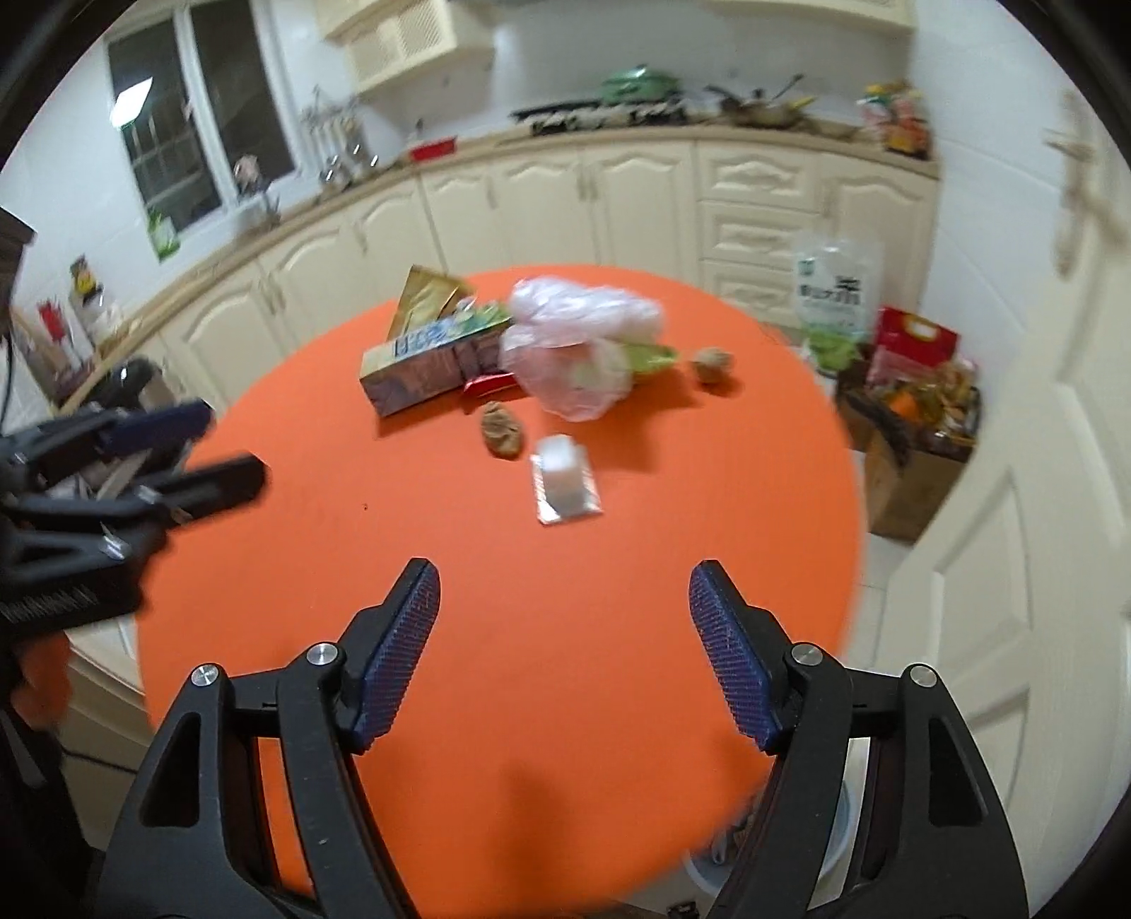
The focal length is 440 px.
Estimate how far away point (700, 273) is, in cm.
140.2
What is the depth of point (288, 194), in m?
1.537
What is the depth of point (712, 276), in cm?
138.6
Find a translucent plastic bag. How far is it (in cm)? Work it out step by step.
Pixel: (563, 352)
Opposite edges: (503, 335), (629, 362)
Size in the image = √((629 − 503)² + (362 − 335)²) = 129 px
True size ≈ 6.9 cm
Distance from the camera = focal length × true size ÷ size in the image = 440 × 6.9 ÷ 129 = 23.5 cm
